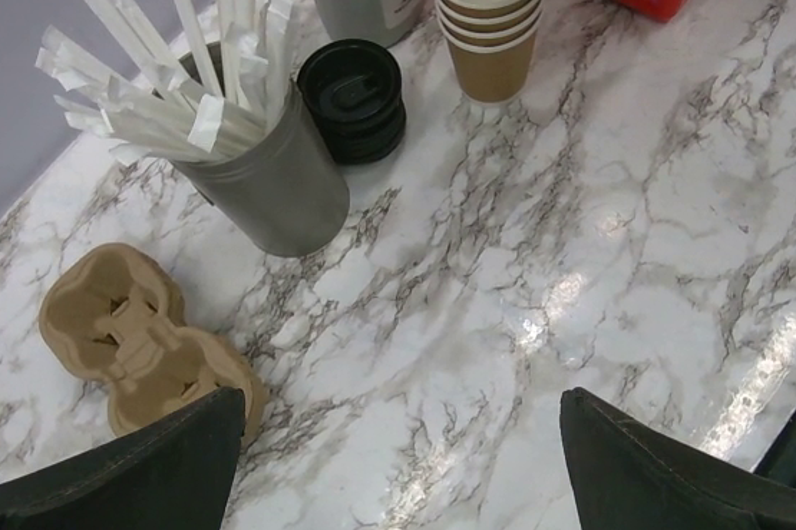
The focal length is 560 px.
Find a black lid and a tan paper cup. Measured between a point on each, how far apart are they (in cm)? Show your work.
Black lid: at (349, 80), depth ≈ 49.7 cm
Tan paper cup: at (492, 73), depth ≈ 48.9 cm
Difference in the image plane ≈ 12.7 cm
Depth difference = 49.7 - 48.9 = 0.8 cm
Straight-line distance = √(difference in the image plane² + depth difference²) = √(12.7² + 0.8²) = 12.7 cm
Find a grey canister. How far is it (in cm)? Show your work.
Pixel: (377, 12)
Edge pixels: (319, 13), (420, 13)
Apparent span = 420 - 319 = 101 px
Actual span ≈ 10.1 cm
Depth = focal length × actual span / apparent span = 560 × 10.1 / 101 = 56.0 cm
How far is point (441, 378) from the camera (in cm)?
47.4
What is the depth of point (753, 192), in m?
0.479
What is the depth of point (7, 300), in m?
0.555
